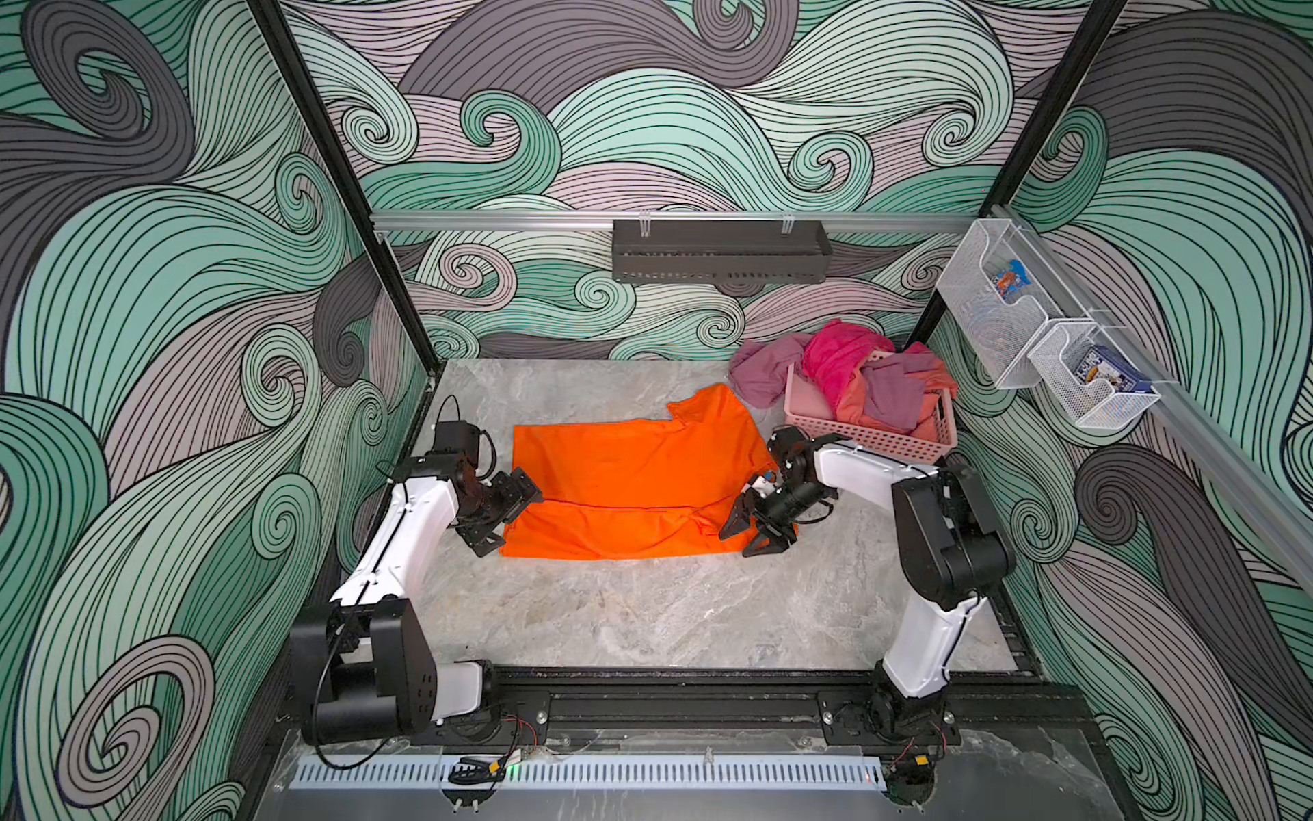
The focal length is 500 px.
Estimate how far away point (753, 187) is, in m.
0.939
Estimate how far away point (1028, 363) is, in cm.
75.9
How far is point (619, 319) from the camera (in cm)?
118.4
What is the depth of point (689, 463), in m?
1.047
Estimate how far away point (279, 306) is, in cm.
76.2
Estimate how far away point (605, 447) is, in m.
1.067
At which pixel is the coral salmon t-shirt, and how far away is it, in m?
(937, 383), 1.086 m
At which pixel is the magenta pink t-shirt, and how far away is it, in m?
(836, 353), 1.089 m
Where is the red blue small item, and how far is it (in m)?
(1015, 275), 0.841 m
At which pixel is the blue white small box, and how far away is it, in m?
(1099, 362), 0.680 m
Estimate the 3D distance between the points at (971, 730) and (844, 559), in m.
0.291
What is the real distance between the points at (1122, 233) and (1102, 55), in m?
0.281
